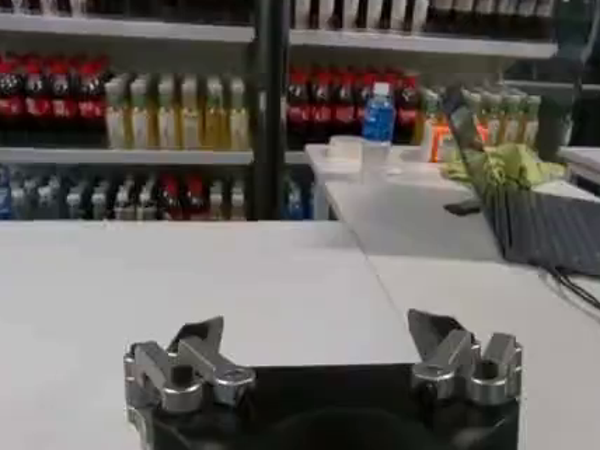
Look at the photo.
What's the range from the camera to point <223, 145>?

around 1.43 metres

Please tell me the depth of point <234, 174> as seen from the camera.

around 1.64 metres

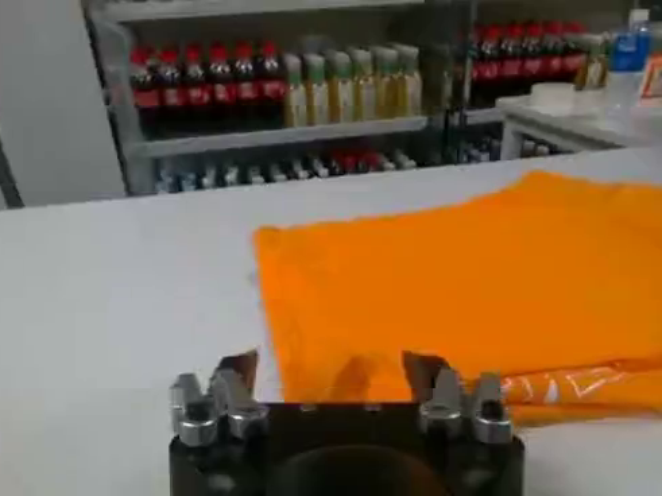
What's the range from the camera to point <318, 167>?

around 1.48 metres

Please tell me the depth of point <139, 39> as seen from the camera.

around 1.44 metres

